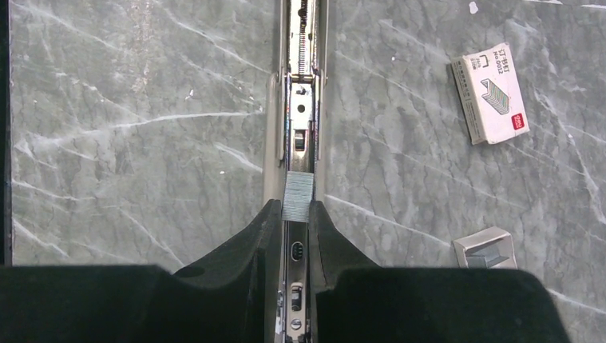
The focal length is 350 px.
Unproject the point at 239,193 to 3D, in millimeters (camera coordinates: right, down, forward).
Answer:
(-36, 12, 196)

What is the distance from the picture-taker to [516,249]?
222 mm

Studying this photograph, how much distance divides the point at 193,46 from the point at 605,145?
0.269 meters

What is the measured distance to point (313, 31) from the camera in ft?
0.559

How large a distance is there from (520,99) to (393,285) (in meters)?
0.208

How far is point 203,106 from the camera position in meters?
0.191

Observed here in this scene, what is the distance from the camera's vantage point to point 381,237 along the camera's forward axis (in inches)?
8.23

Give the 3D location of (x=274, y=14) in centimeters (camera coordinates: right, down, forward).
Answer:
(-1.6, -8.8, 19.2)

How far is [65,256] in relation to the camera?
18.7 cm

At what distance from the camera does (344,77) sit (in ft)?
0.654

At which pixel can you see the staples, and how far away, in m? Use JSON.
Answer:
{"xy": [298, 197], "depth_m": 0.152}

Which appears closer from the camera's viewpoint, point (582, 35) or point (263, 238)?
point (263, 238)

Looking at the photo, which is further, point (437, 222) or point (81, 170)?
point (437, 222)

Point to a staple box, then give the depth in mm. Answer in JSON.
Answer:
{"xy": [490, 92], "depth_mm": 193}

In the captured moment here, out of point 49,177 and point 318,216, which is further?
point 49,177

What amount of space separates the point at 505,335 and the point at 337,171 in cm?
17.4

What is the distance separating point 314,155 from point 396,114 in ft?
0.215

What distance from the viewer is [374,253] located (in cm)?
20.9

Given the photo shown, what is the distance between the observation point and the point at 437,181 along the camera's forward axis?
0.212m
